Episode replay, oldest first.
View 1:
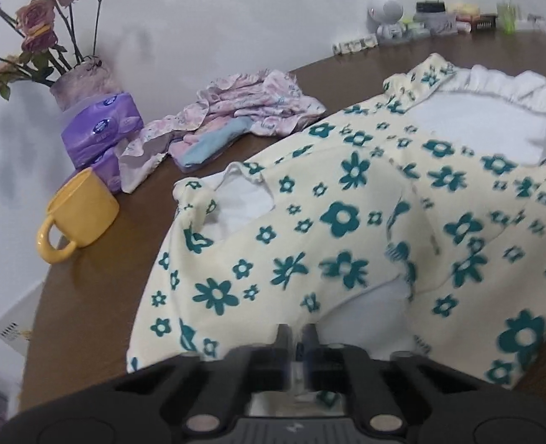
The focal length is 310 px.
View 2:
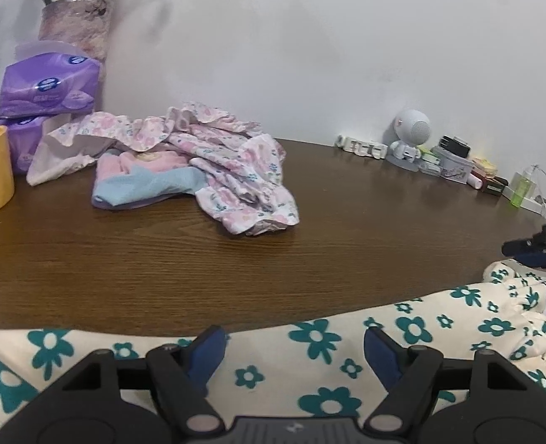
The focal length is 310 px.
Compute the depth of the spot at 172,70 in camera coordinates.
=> 50.8 cm
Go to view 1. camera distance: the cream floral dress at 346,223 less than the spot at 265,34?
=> yes
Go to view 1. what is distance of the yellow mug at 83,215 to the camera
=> 37.0 cm
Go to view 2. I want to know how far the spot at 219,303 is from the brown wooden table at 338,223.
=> 17.7 cm
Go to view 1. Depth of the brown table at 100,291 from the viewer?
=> 29.3 cm
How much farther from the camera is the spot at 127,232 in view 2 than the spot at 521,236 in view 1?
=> 10.1 cm
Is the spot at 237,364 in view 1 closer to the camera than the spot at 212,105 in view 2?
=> yes
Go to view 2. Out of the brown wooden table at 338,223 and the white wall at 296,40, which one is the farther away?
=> the white wall
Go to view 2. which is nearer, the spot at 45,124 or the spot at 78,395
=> the spot at 78,395
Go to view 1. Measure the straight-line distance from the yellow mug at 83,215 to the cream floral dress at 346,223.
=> 34.8 cm
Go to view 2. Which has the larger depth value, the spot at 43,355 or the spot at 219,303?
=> the spot at 219,303
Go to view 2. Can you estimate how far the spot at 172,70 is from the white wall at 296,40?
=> 23.8 cm
